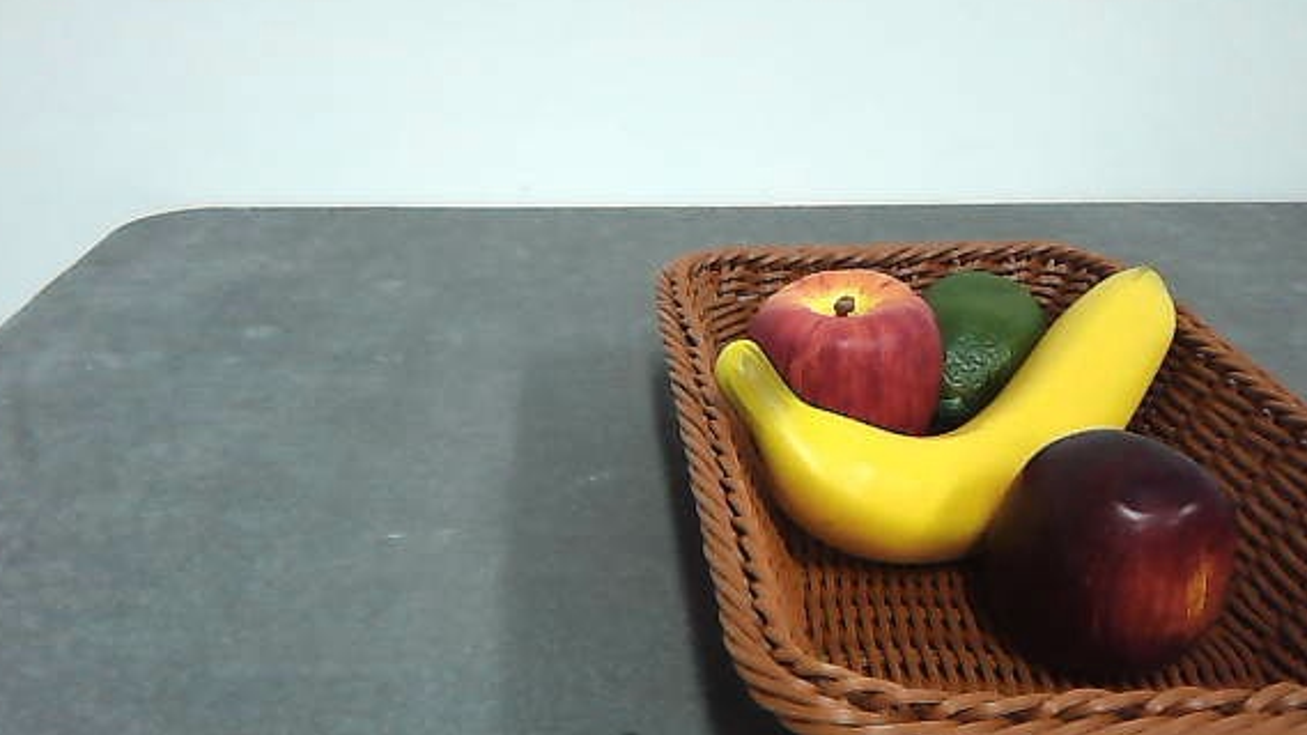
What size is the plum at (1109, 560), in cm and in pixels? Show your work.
Actual span ≈ 6.5 cm
Opposite edges: (1056, 667), (1166, 447)
Span in the image = √((1166 - 1056)² + (667 - 447)²) = 246 px
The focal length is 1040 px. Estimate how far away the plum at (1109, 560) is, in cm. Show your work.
Depth = focal length · actual span / span in the image = 1040 · 6.5 / 246 = 27.5 cm
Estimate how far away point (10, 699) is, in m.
0.29
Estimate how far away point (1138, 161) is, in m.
0.70
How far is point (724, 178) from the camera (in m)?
0.69
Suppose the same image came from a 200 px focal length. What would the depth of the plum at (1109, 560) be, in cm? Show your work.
Depth = focal length · actual span / span in the image = 200 · 6.5 / 246 = 5.3 cm
